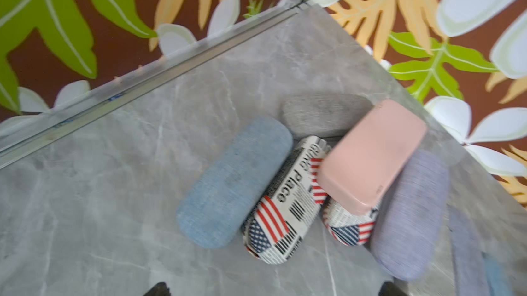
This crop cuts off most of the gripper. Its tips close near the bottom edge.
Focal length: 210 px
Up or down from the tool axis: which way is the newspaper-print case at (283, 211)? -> Down.
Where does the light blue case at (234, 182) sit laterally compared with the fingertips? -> 3.9 centimeters left.
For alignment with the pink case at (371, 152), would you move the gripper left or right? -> Right.
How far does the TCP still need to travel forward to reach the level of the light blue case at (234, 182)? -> 12.5 centimeters.
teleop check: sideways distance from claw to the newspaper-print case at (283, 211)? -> 1.1 centimeters right.
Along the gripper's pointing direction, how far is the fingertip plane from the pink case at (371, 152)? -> 16.6 centimeters.
